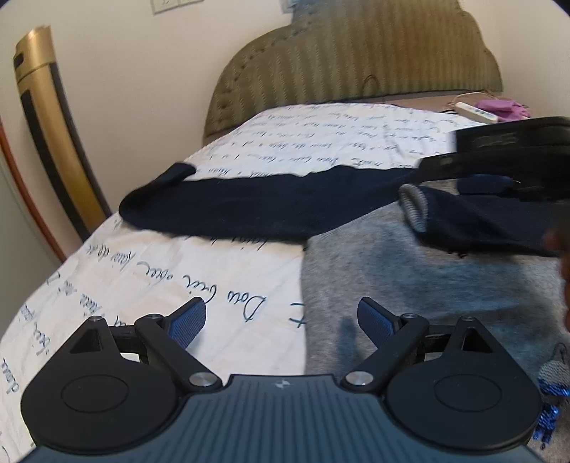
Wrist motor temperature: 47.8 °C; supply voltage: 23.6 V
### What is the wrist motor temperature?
47.8 °C

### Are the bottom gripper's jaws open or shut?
Open

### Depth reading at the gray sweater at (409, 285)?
Approximately 18.0 cm.

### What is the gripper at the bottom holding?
The gripper does not appear to be holding anything.

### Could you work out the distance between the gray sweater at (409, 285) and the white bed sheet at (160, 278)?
Approximately 21.7 cm.

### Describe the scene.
A gray and dark garment is spread out on a bed covered with a white sheet that has a small dark pattern. A black gripper is in the foreground, and a blurred dark object comes in from the right. Behind the bed are a beige headboard and a pale wall.

